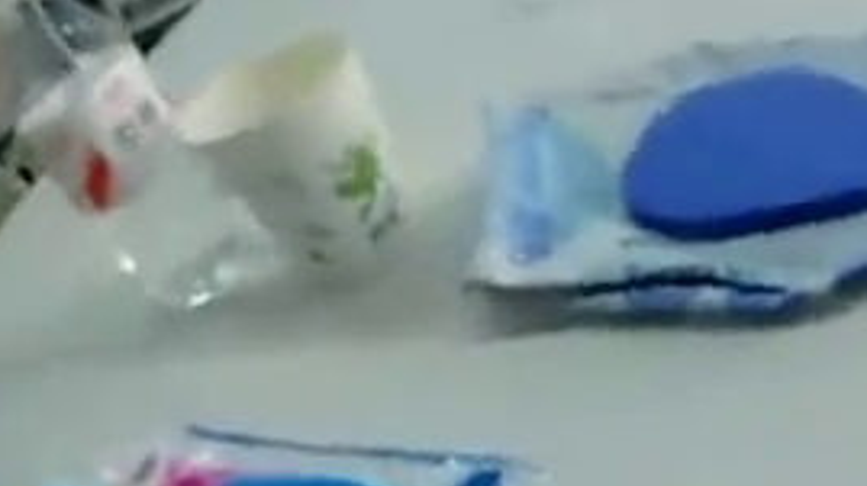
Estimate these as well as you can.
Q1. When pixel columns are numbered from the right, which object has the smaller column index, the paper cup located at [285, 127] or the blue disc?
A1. The blue disc.

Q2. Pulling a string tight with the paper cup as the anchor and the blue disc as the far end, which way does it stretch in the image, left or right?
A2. Right.

